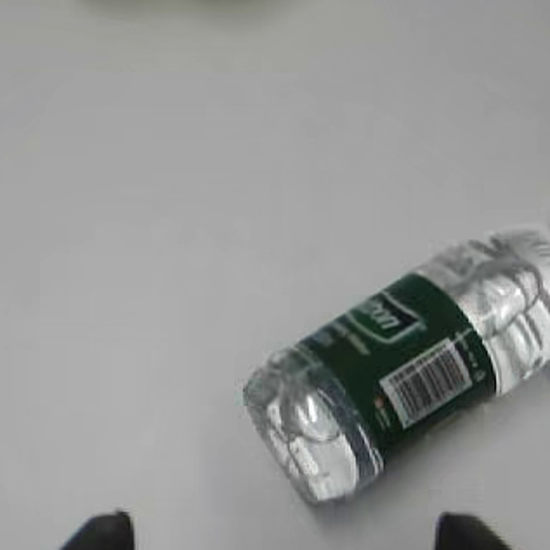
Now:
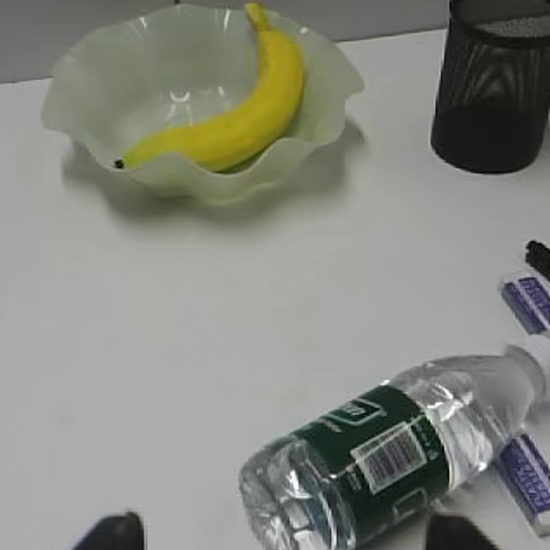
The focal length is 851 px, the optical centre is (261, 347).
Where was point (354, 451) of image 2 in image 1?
[385, 381]
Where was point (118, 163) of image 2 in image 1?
out of view
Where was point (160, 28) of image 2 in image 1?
out of view
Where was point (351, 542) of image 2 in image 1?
[378, 470]
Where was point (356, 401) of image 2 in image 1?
[387, 301]
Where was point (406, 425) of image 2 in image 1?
[450, 343]
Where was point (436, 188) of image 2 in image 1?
out of view
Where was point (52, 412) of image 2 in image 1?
[24, 281]
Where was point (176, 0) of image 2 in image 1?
out of view
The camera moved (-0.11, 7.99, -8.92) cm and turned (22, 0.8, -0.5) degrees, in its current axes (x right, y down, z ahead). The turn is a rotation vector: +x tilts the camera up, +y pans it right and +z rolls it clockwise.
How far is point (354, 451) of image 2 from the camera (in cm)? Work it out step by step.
In image 1: (385, 381)
Lens distortion: small
Without the rotation = (385, 381) rotated by (-22, -0.8, 0.5) degrees = (382, 732)
Shift in y = 732 - 451 = 281 px
Pixels from centre = 732 - 347 = 385 px
Depth = (focal length * move down - pixels from centre * move ahead) / shift = (851 * 7.99 - 385 * (-8.92)) / 281 = (6799.49 - (-3434.2)) / 281 = 10233.69 / 281 = 36.4 cm
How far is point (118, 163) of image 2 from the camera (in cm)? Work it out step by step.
In image 1: out of view, so can't triangulate
Depth by eye: about 54.2 cm
